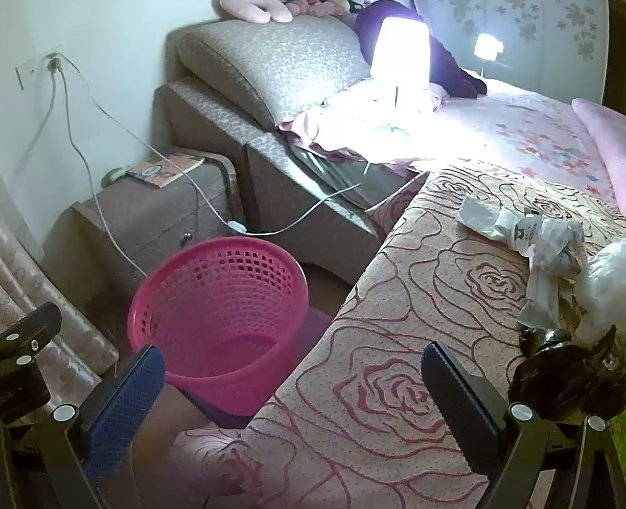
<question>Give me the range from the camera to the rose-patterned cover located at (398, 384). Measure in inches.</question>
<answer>7.3in</answer>
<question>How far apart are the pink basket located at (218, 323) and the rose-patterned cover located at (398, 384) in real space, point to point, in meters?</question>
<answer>0.342m</answer>
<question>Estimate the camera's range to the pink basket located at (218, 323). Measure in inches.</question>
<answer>18.2in</answer>
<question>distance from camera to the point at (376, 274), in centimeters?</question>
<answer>25.7cm</answer>
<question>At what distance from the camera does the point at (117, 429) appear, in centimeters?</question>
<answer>6.4cm</answer>
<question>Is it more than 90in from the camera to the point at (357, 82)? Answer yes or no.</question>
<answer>no</answer>
